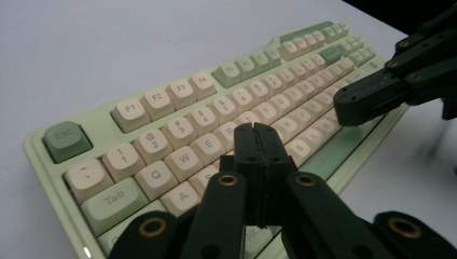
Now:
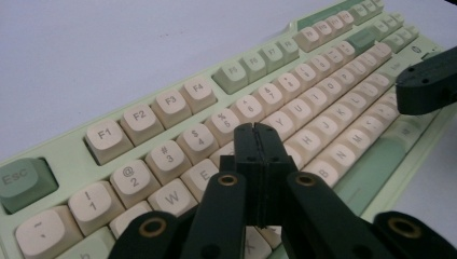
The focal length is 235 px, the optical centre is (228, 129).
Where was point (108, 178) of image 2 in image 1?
[132, 142]
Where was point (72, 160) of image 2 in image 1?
[102, 128]
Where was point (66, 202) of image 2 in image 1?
[100, 157]
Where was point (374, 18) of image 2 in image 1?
[341, 39]
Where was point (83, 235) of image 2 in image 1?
[114, 182]
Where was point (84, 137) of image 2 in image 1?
[112, 111]
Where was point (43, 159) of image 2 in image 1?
[80, 126]
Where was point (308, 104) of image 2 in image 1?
[288, 98]
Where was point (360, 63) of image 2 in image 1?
[329, 71]
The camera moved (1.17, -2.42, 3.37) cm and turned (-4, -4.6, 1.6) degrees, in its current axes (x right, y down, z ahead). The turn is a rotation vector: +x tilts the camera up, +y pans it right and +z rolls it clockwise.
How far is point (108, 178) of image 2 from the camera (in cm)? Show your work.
Match in image 1: (132, 142)
Lens distortion: small
With the camera's turn undone = (132, 142) rotated by (4, 4.6, -1.6) degrees = (154, 128)
Shift in y = 128 - 178 = -50 px
Pixels from centre = 128 - 129 = -1 px
Depth = (focal length * move down - pixels from centre * move ahead) / shift = (235 * (-2.42) - (-1) * 3.37) / (-50) = (-568.7 - (-3.37)) / (-50) = -565.33 / (-50) = 11.3 cm
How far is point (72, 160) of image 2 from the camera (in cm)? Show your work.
Match in image 1: (102, 128)
Lens distortion: small
With the camera's turn undone = (102, 128) rotated by (4, 4.6, -1.6) degrees = (125, 115)
Shift in x = 125 - 72 = 53 px
Pixels from centre = 125 - 228 = -103 px
Depth = (focal length * move right - pixels from centre * move ahead) / shift = (235 * 1.17 - (-103) * 3.37) / 53 = (274.95 - (-347.11)) / 53 = 622.06 / 53 = 11.7 cm
